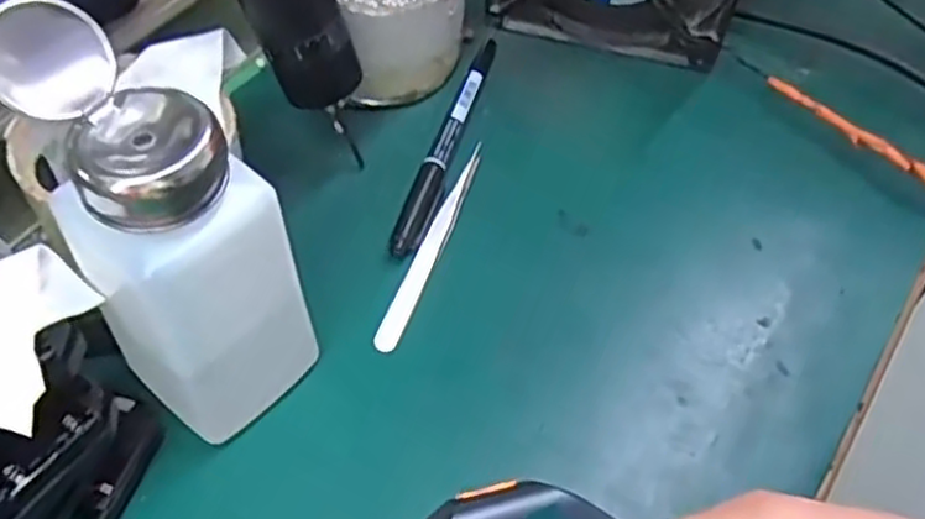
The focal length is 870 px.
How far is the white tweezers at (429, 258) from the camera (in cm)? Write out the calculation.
Edges: (482, 144), (379, 352)
Real span across the view ≈ 9.7 cm
Apparent span = √((482 - 379)² + (352 - 144)²) = 232 px
Depth = focal length × real span / apparent span = 870 × 9.7 / 232 = 36.4 cm
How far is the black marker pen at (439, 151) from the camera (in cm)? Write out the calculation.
Edges: (492, 39), (397, 259)
Real span across the view ≈ 11.0 cm
Apparent span = √((492 - 397)² + (259 - 39)²) = 240 px
Depth = focal length × real span / apparent span = 870 × 11.0 / 240 = 39.9 cm
